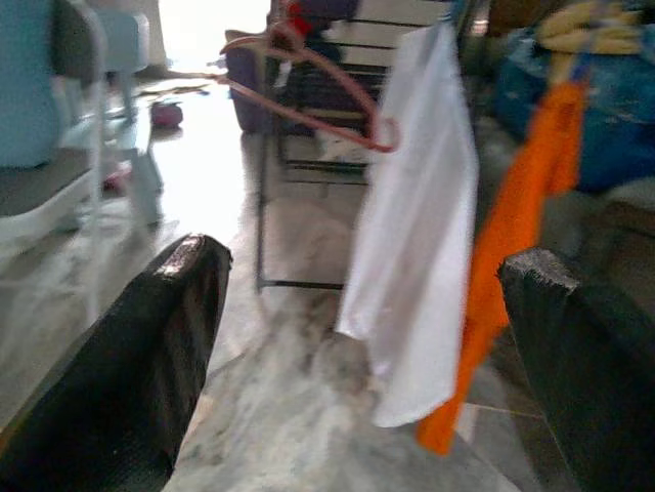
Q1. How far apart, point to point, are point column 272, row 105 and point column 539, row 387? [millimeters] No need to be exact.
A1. The distance from point column 272, row 105 to point column 539, row 387 is 603 millimetres.

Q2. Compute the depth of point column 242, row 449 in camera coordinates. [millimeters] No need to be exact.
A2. Seen from the camera, point column 242, row 449 lies at a depth of 801 millimetres.

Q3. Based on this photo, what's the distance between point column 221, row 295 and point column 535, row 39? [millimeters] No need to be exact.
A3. The real-world distance between point column 221, row 295 and point column 535, row 39 is approximately 1167 millimetres.

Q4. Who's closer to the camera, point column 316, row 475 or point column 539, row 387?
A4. Of point column 316, row 475 and point column 539, row 387, the shallower in depth is point column 539, row 387.

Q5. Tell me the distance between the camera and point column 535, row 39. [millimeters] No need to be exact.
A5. The range from the camera to point column 535, row 39 is 1002 millimetres.

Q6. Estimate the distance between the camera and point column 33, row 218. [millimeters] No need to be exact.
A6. The camera is separated from point column 33, row 218 by 741 millimetres.

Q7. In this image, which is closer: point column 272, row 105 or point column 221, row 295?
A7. Of point column 272, row 105 and point column 221, row 295, nearest the camera position is point column 221, row 295.

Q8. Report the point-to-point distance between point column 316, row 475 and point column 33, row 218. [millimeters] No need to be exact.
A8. The direct distance between point column 316, row 475 and point column 33, row 218 works out to 702 millimetres.

